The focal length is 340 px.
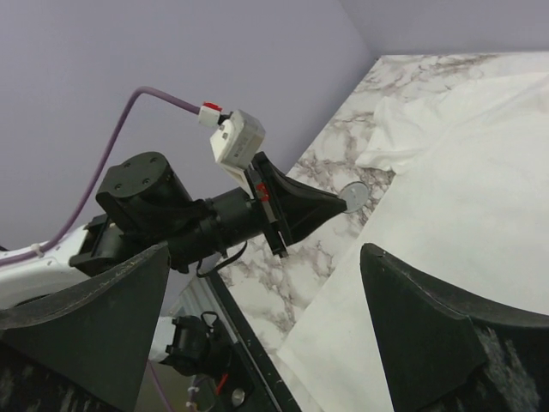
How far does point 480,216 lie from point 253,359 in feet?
1.50

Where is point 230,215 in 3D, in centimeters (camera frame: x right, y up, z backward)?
(-4.7, -0.7, -33.9)

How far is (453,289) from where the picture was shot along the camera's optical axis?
9.1 cm

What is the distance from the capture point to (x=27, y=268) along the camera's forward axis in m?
0.38

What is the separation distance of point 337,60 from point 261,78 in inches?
8.73

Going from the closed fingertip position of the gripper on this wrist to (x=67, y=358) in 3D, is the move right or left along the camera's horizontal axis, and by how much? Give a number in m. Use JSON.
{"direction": "left", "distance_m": 0.042}

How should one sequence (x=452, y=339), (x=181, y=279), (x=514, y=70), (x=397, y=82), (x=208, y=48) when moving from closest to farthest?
(x=452, y=339), (x=514, y=70), (x=208, y=48), (x=397, y=82), (x=181, y=279)

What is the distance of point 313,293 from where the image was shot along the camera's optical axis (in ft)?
2.01

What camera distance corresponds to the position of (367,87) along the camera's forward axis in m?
0.84

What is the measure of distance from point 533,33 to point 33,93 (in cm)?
87.5

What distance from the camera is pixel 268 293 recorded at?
2.259 feet

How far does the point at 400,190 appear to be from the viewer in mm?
603

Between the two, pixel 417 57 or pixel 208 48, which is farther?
pixel 417 57

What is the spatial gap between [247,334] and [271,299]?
8.3 cm

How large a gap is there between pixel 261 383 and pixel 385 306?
551 millimetres

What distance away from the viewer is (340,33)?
0.84 meters

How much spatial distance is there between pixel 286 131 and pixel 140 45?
0.39 metres

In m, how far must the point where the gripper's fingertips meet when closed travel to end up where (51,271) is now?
0.34

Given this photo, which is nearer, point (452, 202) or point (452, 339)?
point (452, 339)

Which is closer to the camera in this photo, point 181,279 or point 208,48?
point 208,48

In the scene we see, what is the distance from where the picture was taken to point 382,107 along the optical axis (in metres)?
0.76

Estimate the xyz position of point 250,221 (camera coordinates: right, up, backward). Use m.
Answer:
(-0.027, -0.013, -0.342)

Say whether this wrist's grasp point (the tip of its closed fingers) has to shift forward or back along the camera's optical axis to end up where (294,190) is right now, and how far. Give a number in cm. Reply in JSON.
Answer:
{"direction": "forward", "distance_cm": 20.8}

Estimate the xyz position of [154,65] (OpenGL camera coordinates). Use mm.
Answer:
(-249, 289, -681)

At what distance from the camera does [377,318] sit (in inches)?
4.88

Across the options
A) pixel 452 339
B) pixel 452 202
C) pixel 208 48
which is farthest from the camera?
pixel 208 48

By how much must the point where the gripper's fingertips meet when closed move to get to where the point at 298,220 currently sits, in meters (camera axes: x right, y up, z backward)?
(0.031, 0.006, -0.226)
